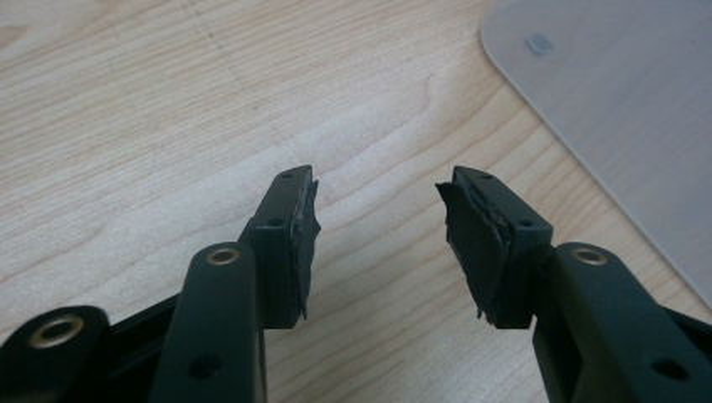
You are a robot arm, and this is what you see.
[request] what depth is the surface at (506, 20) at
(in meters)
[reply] The range from the camera to the surface at (506, 20) is 0.171 metres.
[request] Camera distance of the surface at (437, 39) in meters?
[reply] Measured from the camera, the surface at (437, 39) is 0.164 metres away.
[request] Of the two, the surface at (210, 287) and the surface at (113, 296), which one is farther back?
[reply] Of the surface at (210, 287) and the surface at (113, 296), the more distant from the viewpoint is the surface at (113, 296).
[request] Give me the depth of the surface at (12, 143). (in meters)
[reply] The surface at (12, 143) lies at roughly 0.126 metres from the camera.
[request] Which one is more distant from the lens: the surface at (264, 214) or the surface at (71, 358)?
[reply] Ranking the surface at (264, 214) and the surface at (71, 358) by depth, the farther comes out as the surface at (264, 214).
